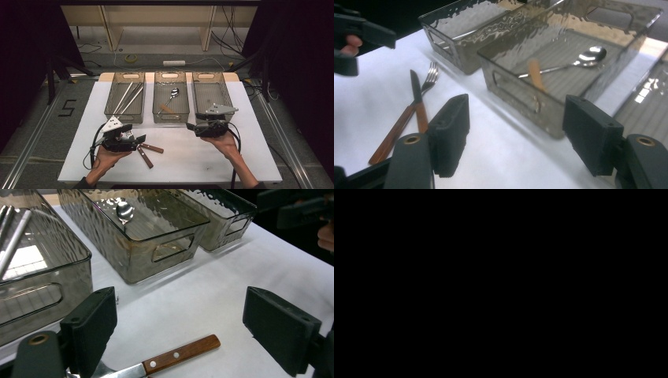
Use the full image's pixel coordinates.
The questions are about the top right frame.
The spot at column 431, row 79 sits 13 inches from the camera.
The z-distance from the camera to the spoon near column 586, row 57 is 12 inches.
The z-distance from the camera to the spot at column 492, row 31 is 12 inches.
